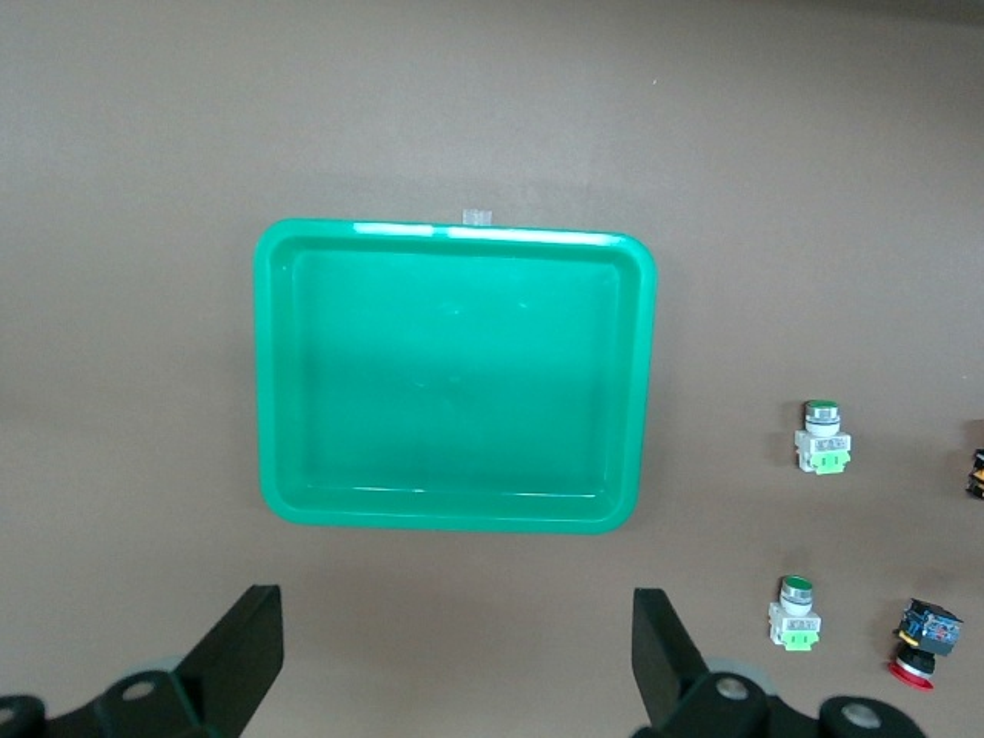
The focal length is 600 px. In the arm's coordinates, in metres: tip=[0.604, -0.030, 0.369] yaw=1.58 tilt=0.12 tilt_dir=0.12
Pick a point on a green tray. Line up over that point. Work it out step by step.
Green tray: at (455, 377)
Going straight down, the gripper lands at: (479, 359)
Offset right in the image ≈ -0.022 m
Offset up in the image ≈ -0.015 m
Image right, in the arm's axes = (cos(yaw), sin(yaw)) = (cos(1.58), sin(1.58)) = (-0.009, 1.000)
Image up, in the arm's axes = (-sin(yaw), cos(yaw)) = (-1.000, -0.009)
Move = offset right × image right + offset up × image up = -0.022 × (-0.009, 1.000) + (-0.015) × (-1.000, -0.009) = (0.015, -0.022) m
Goal = tip + move = (0.604, -0.030) + (0.015, -0.022) = (0.619, -0.052) m
Length of the move = √(0.015² + (-0.022)²) = 0.027 m
Lined up before the move (within 0.02 m)? 0.027 ≥ 0.02, so no
